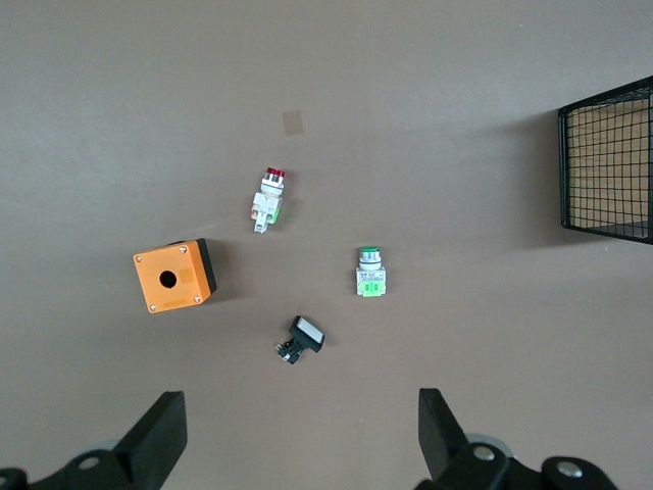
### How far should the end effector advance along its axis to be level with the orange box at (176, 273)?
32.2 centimeters

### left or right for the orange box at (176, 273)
left

